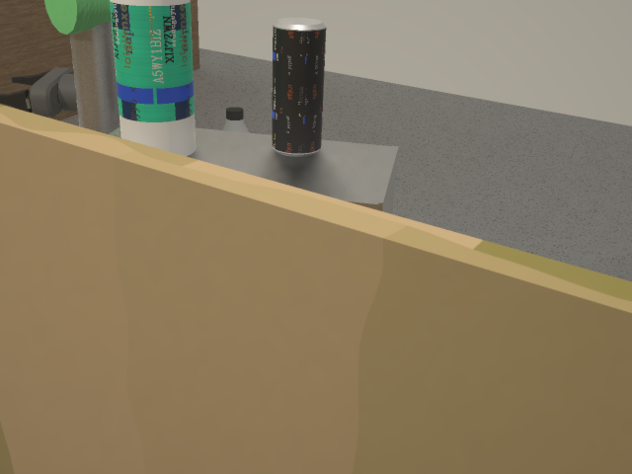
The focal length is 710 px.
In camera coordinates, the can @ (x=297, y=86) has a depth of 70.8 cm.
Weighing the spot at pixel (x=228, y=127) against the spot at pixel (x=272, y=249) for camera distance, the nearer is the spot at pixel (x=272, y=249).
The distance from the can @ (x=297, y=86) to the spot at pixel (x=313, y=156) is 7.8 cm.
